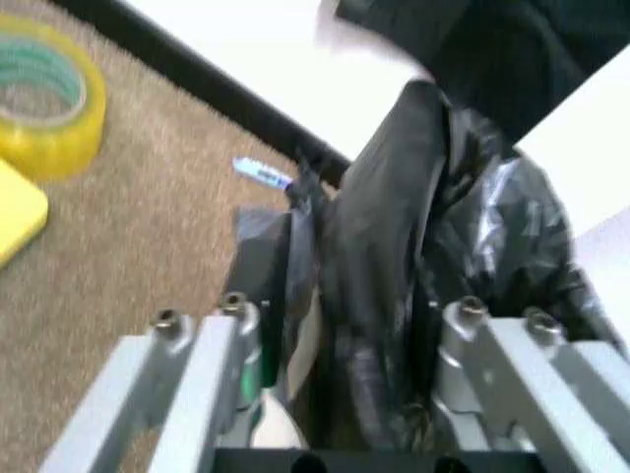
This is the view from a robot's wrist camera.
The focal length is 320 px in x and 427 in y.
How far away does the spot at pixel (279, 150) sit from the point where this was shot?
about 53.3cm
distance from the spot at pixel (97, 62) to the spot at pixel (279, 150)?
about 25.9cm
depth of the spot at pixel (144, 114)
about 41.6cm
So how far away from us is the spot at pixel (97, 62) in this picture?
about 40.2cm
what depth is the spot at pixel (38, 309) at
about 27.8cm
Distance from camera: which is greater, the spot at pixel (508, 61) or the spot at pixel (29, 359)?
the spot at pixel (508, 61)
